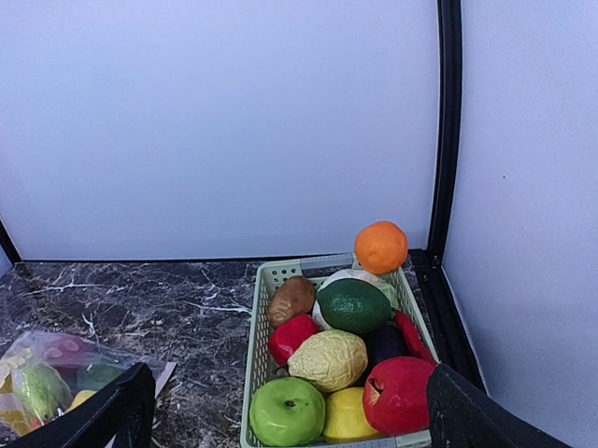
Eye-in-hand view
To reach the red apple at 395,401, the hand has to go right.
